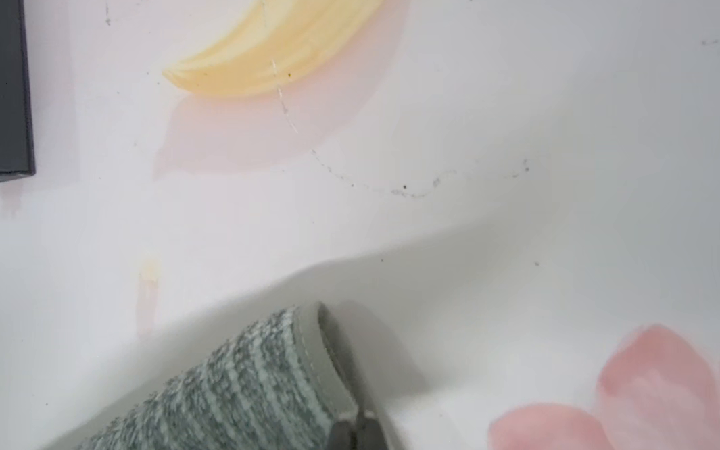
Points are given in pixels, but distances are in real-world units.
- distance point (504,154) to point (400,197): 1.5 inches.
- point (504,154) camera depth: 5.8 inches.
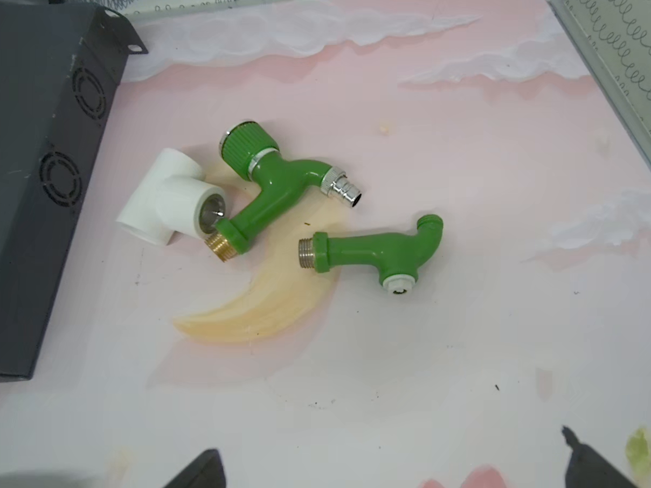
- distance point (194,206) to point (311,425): 6.2 inches.
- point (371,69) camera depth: 14.2 inches.
